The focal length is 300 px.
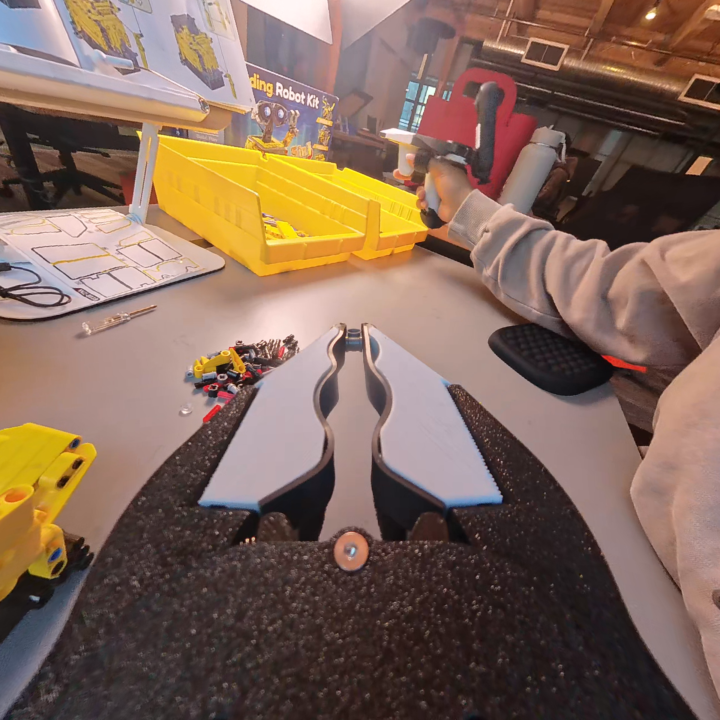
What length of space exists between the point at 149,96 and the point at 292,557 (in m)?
0.37

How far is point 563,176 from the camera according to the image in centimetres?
338.2

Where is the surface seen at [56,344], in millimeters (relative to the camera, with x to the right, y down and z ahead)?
(-235, -12, 234)

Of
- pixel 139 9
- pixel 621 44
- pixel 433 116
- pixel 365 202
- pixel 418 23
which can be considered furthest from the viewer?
pixel 621 44

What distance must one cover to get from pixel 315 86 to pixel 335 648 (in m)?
0.82

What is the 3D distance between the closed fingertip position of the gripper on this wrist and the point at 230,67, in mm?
384

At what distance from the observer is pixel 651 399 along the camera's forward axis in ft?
5.61

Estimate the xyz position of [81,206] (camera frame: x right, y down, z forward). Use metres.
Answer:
(-1.765, -0.973, 1.918)

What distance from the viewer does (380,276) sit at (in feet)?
1.69

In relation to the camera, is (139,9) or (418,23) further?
(418,23)

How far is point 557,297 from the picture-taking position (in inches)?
16.61

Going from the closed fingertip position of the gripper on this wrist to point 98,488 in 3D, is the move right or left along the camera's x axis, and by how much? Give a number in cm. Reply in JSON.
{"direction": "left", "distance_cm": 14.3}

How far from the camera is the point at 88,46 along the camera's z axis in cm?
23.0

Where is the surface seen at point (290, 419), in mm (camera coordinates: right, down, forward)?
(-20, 16, 84)

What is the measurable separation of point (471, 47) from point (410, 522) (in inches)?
289.77

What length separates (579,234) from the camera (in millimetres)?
1179

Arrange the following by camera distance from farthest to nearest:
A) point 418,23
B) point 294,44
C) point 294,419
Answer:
point 418,23
point 294,44
point 294,419

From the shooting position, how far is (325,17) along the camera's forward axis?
0.57 meters

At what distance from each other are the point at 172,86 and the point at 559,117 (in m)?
6.89

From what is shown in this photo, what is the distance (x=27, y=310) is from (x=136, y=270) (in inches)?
3.92

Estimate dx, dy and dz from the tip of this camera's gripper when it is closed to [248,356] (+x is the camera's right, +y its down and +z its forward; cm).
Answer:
(-9.9, 1.2, 11.6)

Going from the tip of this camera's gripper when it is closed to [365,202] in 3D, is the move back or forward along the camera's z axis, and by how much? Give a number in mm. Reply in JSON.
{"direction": "forward", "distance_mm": 328}

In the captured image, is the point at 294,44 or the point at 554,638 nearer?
the point at 554,638

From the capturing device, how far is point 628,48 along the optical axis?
4.41 meters

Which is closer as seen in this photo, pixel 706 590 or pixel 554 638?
pixel 554 638

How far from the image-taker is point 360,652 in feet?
0.14
